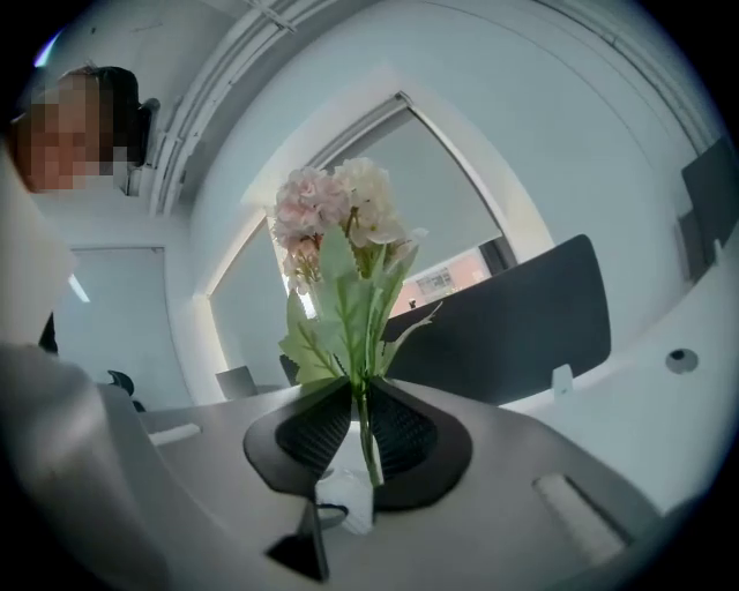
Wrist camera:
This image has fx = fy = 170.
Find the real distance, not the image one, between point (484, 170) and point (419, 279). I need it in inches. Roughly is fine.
roughly 16 in
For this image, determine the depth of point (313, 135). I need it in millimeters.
roughly 543 mm
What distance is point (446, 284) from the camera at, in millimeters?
roughly 578 mm
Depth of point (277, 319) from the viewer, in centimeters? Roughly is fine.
roughly 81 cm
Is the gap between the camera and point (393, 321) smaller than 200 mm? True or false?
false
